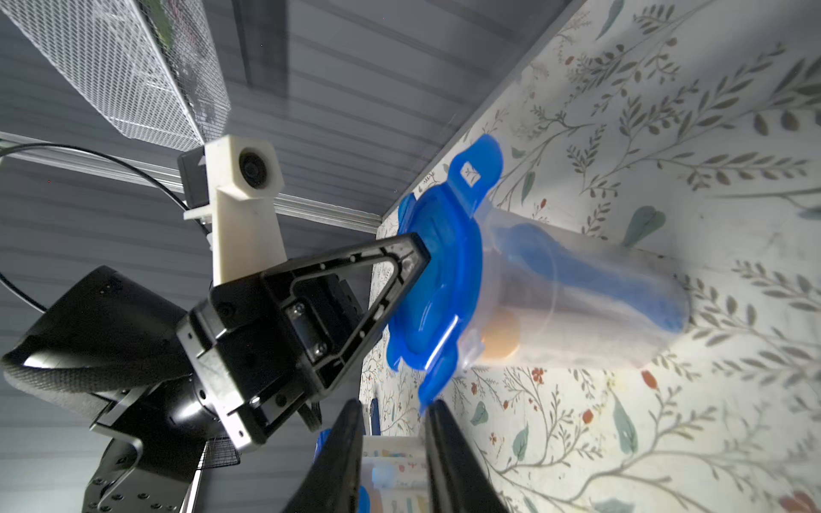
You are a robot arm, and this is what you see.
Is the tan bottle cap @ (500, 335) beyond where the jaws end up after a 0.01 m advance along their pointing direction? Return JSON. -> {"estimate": true}
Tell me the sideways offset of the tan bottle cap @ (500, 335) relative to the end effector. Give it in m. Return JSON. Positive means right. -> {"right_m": 0.042}
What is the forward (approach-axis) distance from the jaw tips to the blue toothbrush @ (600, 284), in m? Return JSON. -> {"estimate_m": 0.057}
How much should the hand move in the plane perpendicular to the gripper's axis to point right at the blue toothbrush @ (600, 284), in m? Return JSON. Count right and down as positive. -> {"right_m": 0.098, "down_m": -0.013}
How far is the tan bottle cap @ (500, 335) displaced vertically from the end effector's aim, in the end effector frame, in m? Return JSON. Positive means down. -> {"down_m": -0.004}
